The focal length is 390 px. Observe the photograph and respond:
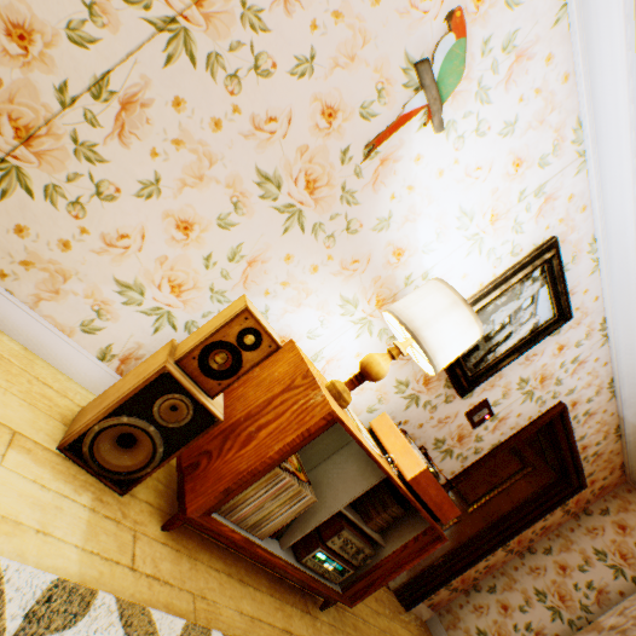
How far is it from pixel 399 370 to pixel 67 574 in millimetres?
2036

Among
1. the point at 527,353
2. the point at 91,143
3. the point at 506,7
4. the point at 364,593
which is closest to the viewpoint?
the point at 91,143

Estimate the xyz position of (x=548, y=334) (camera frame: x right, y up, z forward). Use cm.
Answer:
(169, -13, 291)

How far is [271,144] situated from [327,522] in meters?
2.07

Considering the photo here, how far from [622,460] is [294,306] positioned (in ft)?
14.8

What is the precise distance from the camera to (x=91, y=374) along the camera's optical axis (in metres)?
1.90

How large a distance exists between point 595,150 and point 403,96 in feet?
4.16

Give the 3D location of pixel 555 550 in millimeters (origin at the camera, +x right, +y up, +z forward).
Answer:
(2803, -2763, 4530)

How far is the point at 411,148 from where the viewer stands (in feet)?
6.48

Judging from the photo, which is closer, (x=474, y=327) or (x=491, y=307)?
(x=474, y=327)

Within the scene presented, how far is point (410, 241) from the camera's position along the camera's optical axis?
2.21 meters

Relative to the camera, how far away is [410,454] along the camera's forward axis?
2.26 metres

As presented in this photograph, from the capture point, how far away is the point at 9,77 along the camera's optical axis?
53.7 inches

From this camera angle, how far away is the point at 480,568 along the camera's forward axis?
4.51 metres

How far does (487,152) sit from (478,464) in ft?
8.35

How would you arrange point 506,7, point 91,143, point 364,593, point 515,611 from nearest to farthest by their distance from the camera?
1. point 91,143
2. point 506,7
3. point 364,593
4. point 515,611

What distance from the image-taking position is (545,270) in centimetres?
261

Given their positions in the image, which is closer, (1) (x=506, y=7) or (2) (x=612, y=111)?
(1) (x=506, y=7)

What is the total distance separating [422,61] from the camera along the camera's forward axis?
1.78 meters

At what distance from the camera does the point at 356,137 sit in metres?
1.86

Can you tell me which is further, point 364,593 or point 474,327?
point 364,593

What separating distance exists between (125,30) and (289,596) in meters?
2.92

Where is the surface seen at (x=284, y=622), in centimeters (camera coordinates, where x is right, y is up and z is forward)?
(-19, -170, 207)
